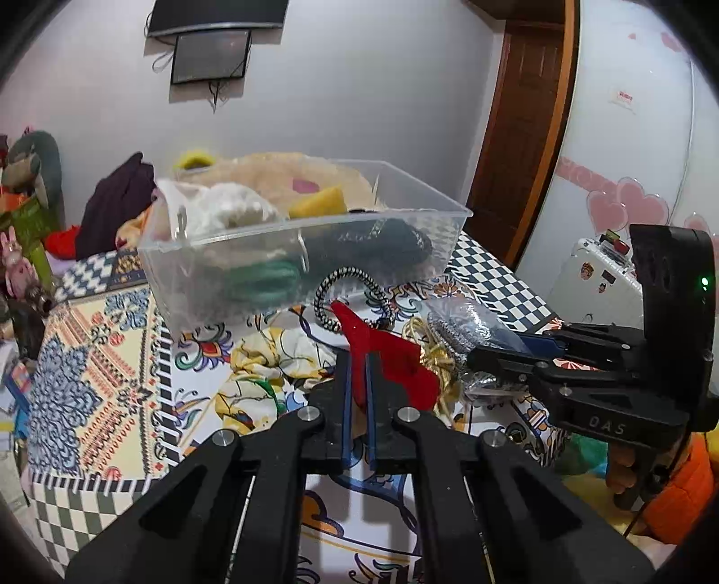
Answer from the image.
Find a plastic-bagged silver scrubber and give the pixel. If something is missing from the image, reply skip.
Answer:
column 458, row 323
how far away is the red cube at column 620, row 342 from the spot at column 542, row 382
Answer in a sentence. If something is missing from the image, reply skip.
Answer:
skip
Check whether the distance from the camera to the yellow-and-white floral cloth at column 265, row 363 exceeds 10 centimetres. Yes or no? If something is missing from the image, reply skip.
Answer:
yes
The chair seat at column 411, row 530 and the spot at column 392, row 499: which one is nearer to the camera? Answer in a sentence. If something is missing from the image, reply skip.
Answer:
skip
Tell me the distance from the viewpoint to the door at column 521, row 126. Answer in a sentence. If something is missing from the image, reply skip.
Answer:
The estimated depth of the door at column 521, row 126 from the camera is 157.9 centimetres.
